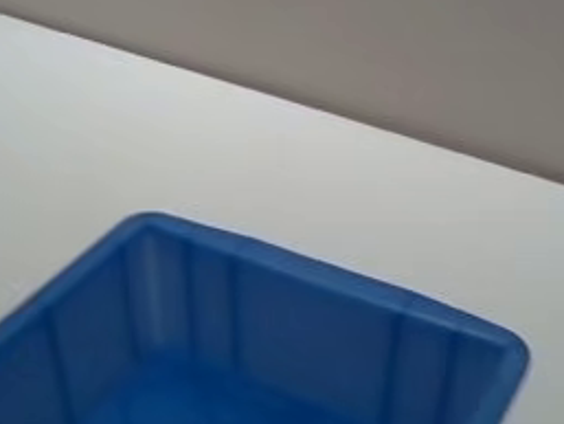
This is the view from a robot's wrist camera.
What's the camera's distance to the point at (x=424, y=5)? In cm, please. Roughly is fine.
54 centimeters
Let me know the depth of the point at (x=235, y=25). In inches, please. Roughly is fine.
25 inches
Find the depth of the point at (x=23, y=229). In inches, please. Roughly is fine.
19 inches
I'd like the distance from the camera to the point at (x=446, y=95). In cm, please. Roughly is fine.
56 centimeters
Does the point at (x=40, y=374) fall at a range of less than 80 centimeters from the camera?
yep
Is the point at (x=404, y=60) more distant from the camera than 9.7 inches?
yep
